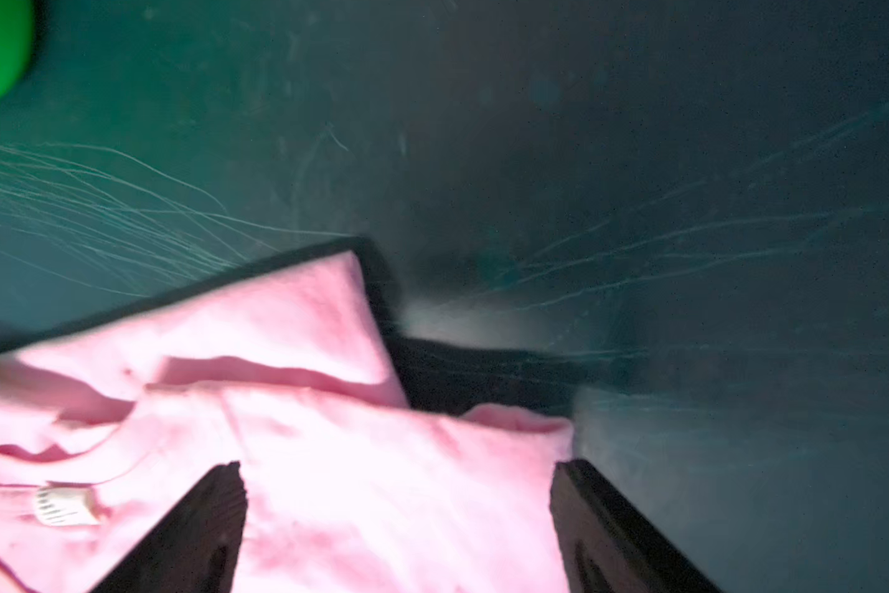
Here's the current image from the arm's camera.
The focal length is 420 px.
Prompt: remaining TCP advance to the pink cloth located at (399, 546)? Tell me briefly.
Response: 1.8 cm more.

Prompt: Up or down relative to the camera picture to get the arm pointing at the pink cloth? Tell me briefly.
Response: Down, in the camera frame.

